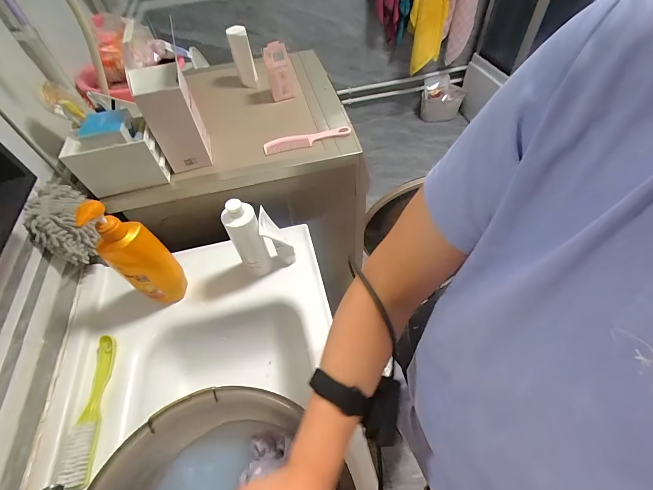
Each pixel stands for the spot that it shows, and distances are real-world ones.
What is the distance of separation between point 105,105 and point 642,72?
0.914 metres

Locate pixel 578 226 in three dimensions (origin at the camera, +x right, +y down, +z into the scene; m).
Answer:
(0.149, -0.011, 0.182)

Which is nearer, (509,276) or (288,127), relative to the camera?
(509,276)

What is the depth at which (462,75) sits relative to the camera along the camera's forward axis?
2.017 meters

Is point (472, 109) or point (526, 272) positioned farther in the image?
point (472, 109)

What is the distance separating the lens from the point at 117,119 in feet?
1.978

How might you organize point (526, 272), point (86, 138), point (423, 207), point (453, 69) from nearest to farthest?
point (526, 272) < point (423, 207) < point (86, 138) < point (453, 69)

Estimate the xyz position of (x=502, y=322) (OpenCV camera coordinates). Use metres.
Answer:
(0.127, 0.056, 0.223)

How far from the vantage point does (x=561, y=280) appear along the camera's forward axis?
0.185 metres

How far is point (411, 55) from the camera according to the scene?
5.511 feet

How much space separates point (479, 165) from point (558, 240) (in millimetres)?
71

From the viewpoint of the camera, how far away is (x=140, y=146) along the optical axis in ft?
1.975

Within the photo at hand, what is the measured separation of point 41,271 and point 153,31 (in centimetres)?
159.7

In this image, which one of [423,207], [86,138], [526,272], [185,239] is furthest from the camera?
[185,239]

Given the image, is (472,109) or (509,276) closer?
(509,276)

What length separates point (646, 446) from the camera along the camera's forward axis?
0.158 m

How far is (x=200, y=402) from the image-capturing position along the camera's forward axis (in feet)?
1.534

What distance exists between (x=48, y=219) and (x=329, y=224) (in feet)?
2.175

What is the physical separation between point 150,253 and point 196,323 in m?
0.178

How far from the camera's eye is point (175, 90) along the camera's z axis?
57.6cm

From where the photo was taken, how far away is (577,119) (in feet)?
0.555

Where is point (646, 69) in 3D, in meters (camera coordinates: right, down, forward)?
(0.155, -0.085, 0.150)

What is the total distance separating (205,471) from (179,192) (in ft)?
1.762
